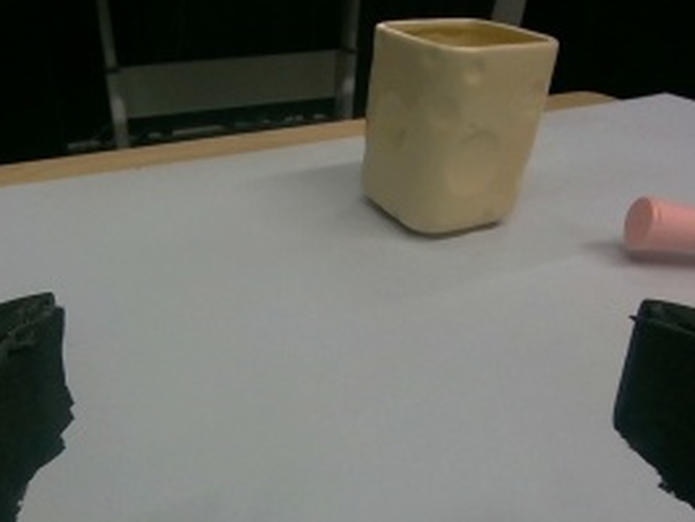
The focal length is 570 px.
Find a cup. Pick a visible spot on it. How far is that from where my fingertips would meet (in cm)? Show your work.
Where the fingertips would meet: pixel (335, 335), depth ≈ 11.4 cm
Cup: pixel (461, 69), depth ≈ 28.9 cm
Ahead = object depth − fingertip depth = 28.9 − 11.4 = 17.5 cm
Right of the fingertips ≈ 7.9 cm
Down from the fingertips ≈ -12.5 cm
Distance = √(ahead² + right² + down²) = √(17.5² + 7.9² + (-12.5)²) = 22.9 cm
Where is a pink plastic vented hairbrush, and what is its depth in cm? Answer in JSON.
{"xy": [670, 225], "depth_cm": 31.1}
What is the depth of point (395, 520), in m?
0.190
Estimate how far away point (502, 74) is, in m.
0.296
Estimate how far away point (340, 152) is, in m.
0.469
